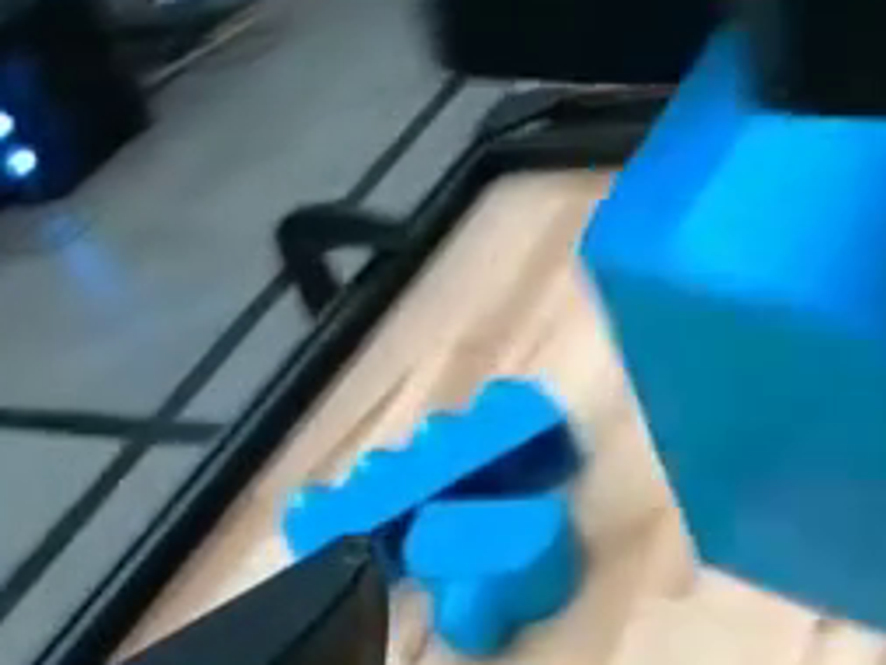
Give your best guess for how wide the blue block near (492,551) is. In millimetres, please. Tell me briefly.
Somewhere near 61 mm.
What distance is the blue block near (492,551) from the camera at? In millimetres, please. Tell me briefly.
453 mm or so.
